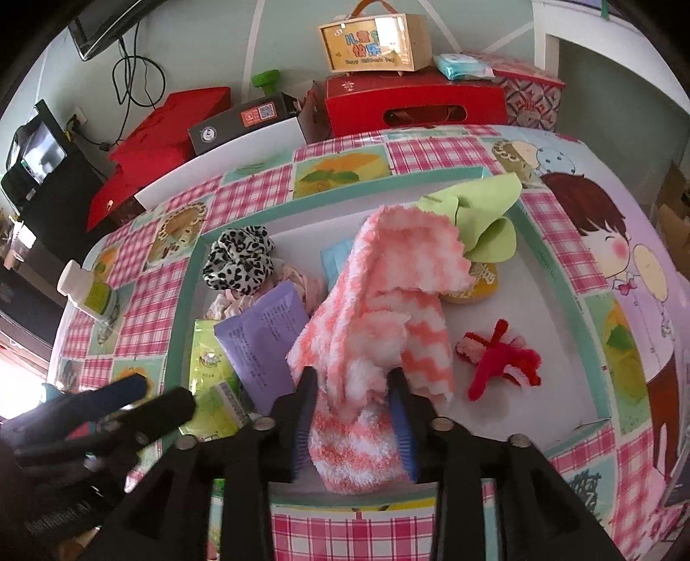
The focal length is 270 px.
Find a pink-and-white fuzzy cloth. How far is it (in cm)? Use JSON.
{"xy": [379, 320], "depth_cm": 12.1}
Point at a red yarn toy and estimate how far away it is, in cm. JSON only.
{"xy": [509, 361], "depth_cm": 12.5}
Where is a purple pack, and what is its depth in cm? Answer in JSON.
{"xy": [257, 338], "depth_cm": 15.1}
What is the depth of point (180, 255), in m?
0.28
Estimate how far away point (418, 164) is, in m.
0.26
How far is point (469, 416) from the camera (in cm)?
13.7
